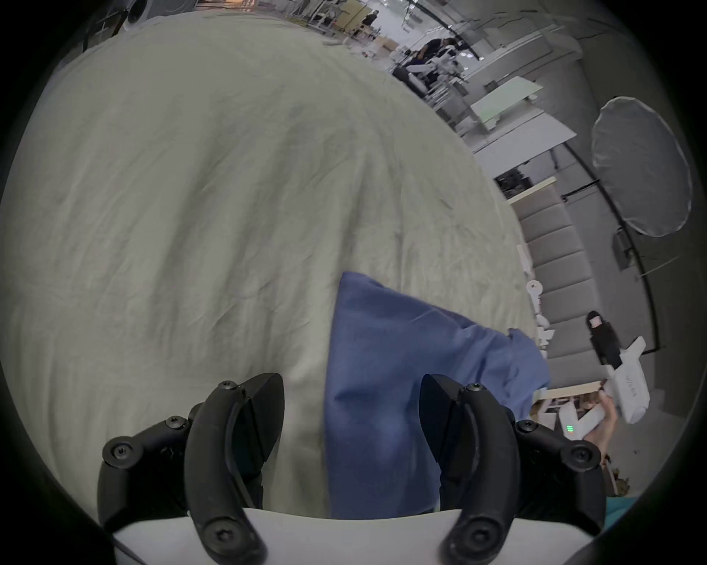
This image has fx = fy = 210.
Prompt: How far does point column 354, row 295 sit from point column 325, row 105? Measure in m. Round it.
Response: Roughly 0.23 metres.

Prompt: Depth reading at point column 325, row 105? Measure in m. Round it.
Response: Roughly 0.19 metres.

Prompt: At what distance from the camera does point column 441, row 114 appear? Measure in m. Round it.
Response: Roughly 3.46 metres.

Prompt: What distance separates point column 405, row 322 from the camera? Measure in m. Round it.
Response: Roughly 0.16 metres.

Prompt: What is the distance between point column 237, row 149 and point column 405, row 322, measured point to point? Measure in m. Round it.
Response: Roughly 0.18 metres.

Prompt: At what distance from the camera does point column 191, row 312 appear? Measure in m. Round it.
Response: Roughly 0.08 metres.

Prompt: how far is point column 441, row 114 from point column 191, row 312 in real life
Measure in m. Round it.
Response: Roughly 5.53 metres.

